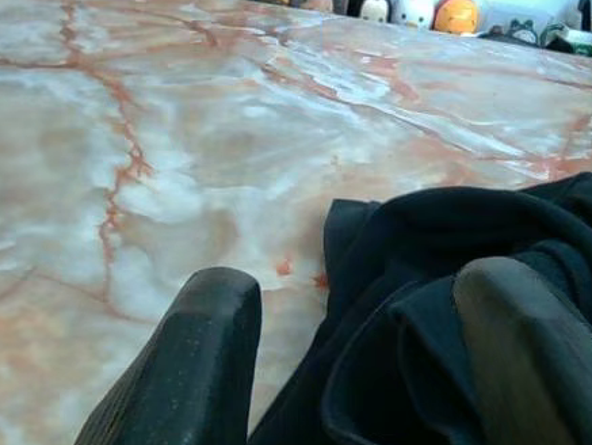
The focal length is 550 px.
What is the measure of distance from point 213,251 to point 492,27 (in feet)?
3.94

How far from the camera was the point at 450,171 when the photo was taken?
15.56 inches

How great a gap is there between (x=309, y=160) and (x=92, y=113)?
0.16 meters

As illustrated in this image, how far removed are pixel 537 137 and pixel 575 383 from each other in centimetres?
45.9

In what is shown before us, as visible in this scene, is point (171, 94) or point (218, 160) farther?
point (171, 94)

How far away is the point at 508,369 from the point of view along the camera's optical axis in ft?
0.25

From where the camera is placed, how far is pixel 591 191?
20.5 cm

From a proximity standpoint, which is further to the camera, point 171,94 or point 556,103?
point 556,103

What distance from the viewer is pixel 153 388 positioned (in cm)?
6.4

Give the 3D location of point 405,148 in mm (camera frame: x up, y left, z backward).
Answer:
(55, -83, -417)

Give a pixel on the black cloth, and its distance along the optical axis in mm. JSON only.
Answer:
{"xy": [428, 341], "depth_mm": 146}

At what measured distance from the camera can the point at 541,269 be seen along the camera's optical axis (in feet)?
0.53

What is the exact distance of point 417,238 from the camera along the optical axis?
223 mm

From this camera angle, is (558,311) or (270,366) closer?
(558,311)

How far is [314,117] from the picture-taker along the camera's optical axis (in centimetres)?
44.7

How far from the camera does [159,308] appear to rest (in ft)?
0.81

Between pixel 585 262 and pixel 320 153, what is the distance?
0.820 ft

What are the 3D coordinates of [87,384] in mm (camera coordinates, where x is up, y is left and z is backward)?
(-62, 79, -211)
